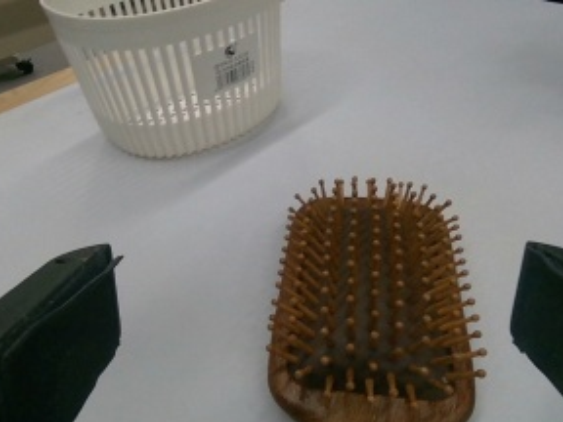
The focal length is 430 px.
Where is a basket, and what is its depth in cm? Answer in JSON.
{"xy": [167, 75], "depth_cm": 25.9}
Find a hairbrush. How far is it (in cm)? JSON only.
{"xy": [372, 294], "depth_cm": 16.8}
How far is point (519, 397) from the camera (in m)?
0.173
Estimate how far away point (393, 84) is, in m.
0.358
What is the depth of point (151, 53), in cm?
24.8
